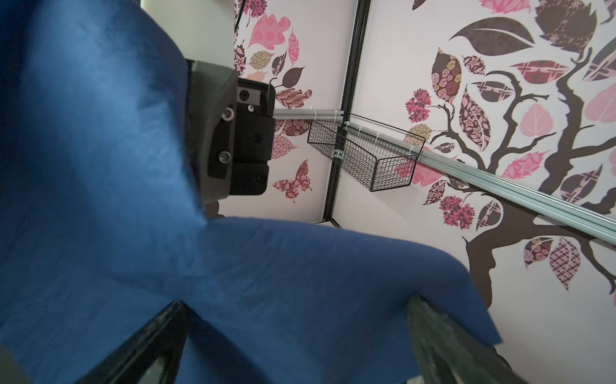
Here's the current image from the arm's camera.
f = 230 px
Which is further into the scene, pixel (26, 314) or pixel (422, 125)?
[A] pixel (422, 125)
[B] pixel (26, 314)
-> A
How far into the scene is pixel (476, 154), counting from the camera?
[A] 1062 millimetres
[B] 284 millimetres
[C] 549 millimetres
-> C
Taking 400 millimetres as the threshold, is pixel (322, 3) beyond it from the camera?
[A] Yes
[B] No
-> A
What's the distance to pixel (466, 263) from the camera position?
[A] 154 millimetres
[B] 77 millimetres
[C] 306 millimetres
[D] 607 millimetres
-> D
